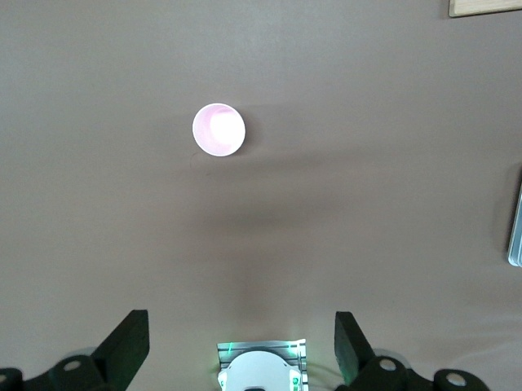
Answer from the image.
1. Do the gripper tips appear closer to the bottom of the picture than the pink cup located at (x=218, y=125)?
Yes.
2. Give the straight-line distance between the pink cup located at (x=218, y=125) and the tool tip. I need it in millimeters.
404 mm.
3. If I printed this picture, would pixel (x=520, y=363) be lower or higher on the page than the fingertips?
Lower.
